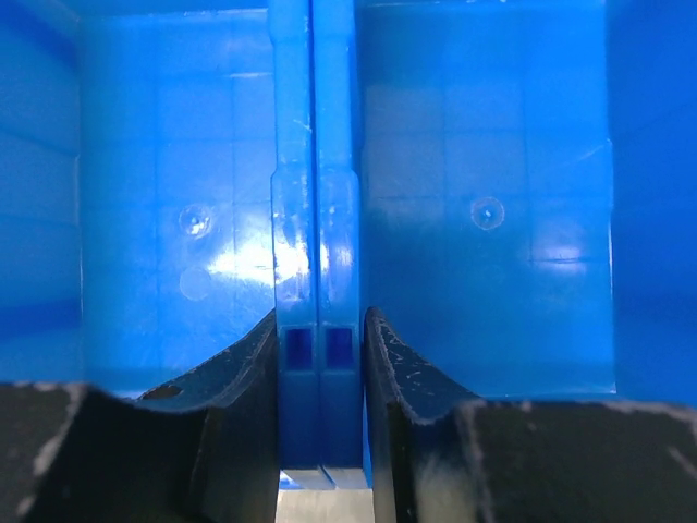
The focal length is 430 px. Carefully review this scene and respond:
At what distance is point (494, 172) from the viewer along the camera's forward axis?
216 millimetres

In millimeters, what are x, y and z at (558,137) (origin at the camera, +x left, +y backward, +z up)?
(-108, -216, 64)

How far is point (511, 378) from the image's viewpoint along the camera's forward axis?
217 millimetres

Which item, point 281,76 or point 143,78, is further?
point 143,78

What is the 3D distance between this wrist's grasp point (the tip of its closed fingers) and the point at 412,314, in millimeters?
80

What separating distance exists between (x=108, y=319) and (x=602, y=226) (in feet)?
0.86

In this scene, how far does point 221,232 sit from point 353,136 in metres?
0.12

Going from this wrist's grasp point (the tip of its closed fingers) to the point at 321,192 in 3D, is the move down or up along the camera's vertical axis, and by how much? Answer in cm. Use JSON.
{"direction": "up", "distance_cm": 3.8}

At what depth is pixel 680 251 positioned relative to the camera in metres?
0.17

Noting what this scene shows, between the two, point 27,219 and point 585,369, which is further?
point 585,369

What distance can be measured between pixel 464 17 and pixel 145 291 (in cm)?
21.8

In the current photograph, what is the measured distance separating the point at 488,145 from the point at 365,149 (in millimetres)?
63

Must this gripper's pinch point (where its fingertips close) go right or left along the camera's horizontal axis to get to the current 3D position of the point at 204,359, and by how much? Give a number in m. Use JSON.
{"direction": "left", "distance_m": 0.069}

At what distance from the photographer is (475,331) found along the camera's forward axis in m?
0.22

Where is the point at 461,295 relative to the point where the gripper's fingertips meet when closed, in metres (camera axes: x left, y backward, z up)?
(-0.064, -0.068, 0.002)

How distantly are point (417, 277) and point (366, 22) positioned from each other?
0.433 feet

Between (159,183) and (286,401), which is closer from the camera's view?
(286,401)

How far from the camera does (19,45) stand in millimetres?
189

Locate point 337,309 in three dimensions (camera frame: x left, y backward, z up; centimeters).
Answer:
(0.3, -12.1, -1.3)

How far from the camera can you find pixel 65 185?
21.7 cm

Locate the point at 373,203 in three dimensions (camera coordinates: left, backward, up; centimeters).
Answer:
(-1.3, -21.7, 3.1)

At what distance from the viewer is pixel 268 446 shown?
0.310 feet

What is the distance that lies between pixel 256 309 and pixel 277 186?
11.4 cm

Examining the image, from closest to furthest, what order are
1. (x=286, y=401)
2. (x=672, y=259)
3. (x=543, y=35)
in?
1. (x=286, y=401)
2. (x=672, y=259)
3. (x=543, y=35)

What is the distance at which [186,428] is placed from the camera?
4.9 centimetres

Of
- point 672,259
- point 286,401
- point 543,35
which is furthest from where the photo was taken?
point 543,35

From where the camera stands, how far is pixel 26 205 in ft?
0.64
